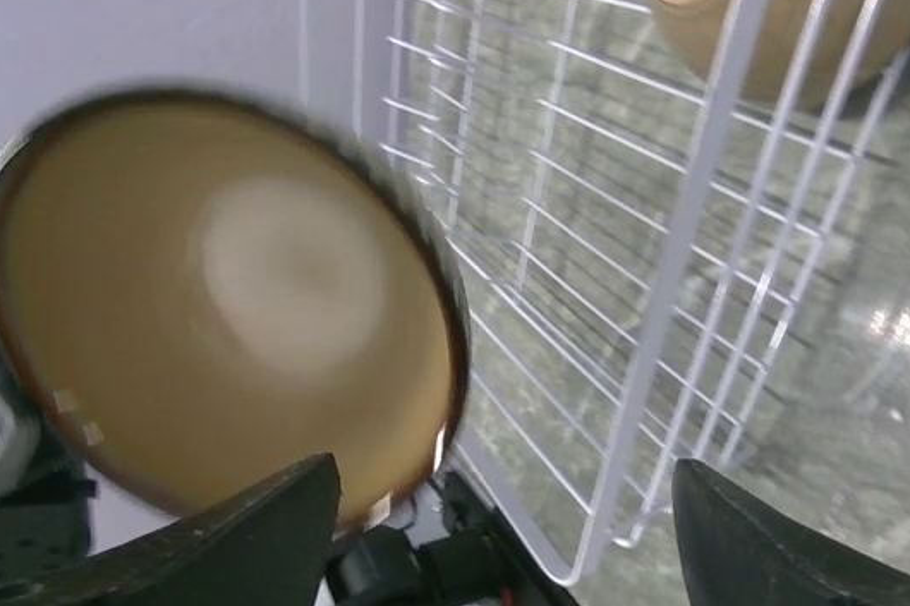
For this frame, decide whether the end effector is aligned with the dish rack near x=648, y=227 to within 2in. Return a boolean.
false
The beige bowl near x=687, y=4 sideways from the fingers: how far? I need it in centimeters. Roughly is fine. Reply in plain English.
The sideways correction needed to align the end effector with the beige bowl near x=687, y=4 is 6cm right.
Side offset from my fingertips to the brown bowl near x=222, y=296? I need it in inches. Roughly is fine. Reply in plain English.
The horizontal offset in the image from the tool tip to the brown bowl near x=222, y=296 is 3in left.
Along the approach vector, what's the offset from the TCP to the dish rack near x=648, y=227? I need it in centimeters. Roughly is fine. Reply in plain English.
The along-axis distance from the fingertips to the dish rack near x=648, y=227 works out to 22cm.
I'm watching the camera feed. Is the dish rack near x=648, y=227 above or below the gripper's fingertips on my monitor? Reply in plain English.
The dish rack near x=648, y=227 appears above the gripper's fingertips in the picture.
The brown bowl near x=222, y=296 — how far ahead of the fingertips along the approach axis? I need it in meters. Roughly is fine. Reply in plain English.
In the pointing direction, the distance still to close between the jaws and the brown bowl near x=222, y=296 is 0.05m.
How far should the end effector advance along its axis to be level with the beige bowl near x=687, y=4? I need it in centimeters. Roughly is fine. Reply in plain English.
Projected onto the approach axis, the distance from the fingertips to the beige bowl near x=687, y=4 comes to 15cm.
